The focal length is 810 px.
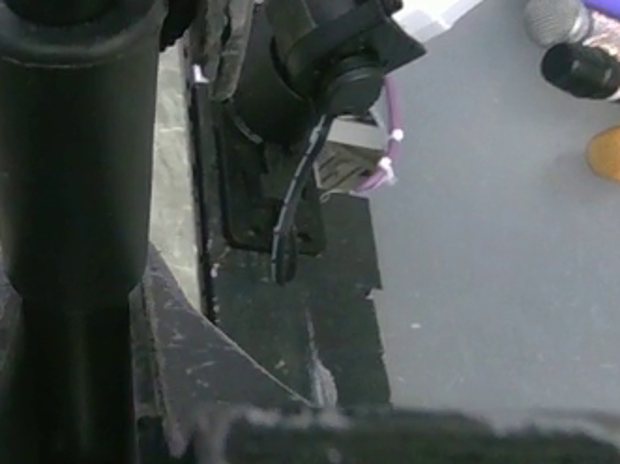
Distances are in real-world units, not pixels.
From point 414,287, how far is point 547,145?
0.22 m

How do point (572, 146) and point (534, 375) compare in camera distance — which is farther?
point (572, 146)

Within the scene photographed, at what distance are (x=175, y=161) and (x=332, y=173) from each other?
109 mm

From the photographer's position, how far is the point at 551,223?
2.224 feet

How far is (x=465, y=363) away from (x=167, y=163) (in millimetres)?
234

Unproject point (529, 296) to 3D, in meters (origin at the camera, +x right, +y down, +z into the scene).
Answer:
(0.150, 0.044, 0.629)

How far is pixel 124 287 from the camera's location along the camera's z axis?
99 millimetres

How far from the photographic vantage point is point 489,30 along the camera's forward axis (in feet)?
2.44

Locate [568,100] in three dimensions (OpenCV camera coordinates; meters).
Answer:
(0.218, -0.117, 0.761)

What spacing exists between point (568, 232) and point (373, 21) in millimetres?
325

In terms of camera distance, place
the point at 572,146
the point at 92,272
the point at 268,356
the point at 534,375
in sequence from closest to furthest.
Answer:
the point at 92,272, the point at 268,356, the point at 534,375, the point at 572,146

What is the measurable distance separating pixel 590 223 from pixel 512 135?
3.59 inches

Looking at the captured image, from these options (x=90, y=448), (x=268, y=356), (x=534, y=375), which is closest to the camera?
(x=90, y=448)

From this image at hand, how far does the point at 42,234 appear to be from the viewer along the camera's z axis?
0.09 meters

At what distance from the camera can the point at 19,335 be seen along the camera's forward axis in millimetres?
97

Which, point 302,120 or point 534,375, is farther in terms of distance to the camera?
point 534,375

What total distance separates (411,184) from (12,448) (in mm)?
538

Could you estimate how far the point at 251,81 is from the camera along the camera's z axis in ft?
1.66

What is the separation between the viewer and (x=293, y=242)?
51.0 centimetres

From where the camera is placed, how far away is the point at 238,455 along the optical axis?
0.04 meters

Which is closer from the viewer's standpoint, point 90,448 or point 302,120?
point 90,448

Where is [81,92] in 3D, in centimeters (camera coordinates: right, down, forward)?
(-2.1, -1.3, 7.1)

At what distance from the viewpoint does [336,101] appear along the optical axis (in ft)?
1.51
